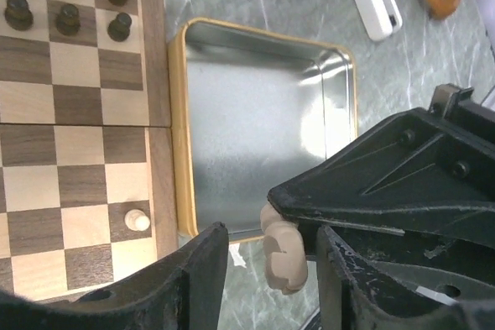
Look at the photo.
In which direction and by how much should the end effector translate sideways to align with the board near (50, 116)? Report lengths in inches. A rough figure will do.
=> 6 inches left.
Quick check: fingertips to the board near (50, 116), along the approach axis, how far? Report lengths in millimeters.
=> 112 millimeters.
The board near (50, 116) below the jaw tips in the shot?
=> No.
